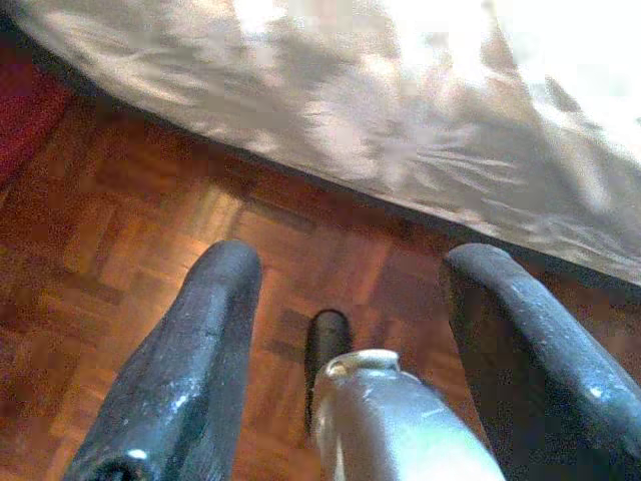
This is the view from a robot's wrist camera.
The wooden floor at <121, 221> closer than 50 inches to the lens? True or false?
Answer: True.
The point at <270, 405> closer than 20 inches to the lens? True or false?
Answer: False.
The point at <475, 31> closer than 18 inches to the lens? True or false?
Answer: True.
